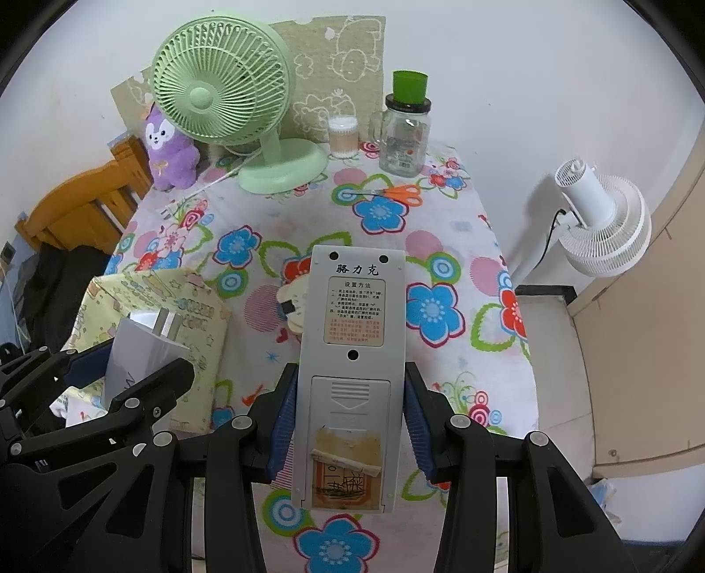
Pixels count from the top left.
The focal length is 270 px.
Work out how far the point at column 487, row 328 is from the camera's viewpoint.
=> 29.9 cm.
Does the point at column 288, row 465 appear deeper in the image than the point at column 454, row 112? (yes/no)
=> No.
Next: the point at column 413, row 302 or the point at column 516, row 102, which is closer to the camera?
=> The point at column 413, row 302.
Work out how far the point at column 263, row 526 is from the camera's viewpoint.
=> 20.1 cm.
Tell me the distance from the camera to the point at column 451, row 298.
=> 32.0 cm.
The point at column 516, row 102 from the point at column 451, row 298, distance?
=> 48.3 cm.
